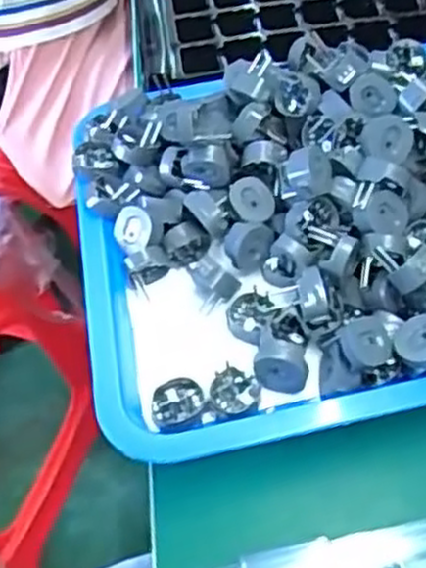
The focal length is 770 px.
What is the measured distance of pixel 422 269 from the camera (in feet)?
1.258

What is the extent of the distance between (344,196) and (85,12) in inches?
20.41

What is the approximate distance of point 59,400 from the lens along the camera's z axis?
50.57 inches

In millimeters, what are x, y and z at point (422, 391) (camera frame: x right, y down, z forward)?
(102, 52, 374)

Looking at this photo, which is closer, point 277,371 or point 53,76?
point 277,371

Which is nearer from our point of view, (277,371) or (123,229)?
(277,371)

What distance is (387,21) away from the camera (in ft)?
1.790

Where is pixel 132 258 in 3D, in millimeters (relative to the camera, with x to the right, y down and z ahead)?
(-45, -15, 440)

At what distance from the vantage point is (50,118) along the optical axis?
2.725 ft

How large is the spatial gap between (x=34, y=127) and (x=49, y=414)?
1.928ft

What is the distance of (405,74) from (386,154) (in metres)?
0.075

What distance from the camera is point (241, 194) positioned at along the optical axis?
44.5cm

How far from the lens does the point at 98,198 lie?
1.505 ft

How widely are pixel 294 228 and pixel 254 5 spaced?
236 millimetres

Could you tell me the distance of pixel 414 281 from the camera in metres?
0.390

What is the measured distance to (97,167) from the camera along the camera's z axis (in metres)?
0.468

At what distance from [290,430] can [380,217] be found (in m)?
0.124

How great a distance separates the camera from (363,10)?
1.853 ft

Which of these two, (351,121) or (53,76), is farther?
(53,76)

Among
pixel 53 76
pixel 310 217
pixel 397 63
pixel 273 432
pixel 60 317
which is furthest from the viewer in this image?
pixel 60 317

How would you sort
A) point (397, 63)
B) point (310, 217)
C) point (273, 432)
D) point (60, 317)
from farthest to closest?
point (60, 317) > point (397, 63) > point (310, 217) > point (273, 432)

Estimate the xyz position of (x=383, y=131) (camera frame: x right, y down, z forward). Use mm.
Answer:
(94, -84, 414)
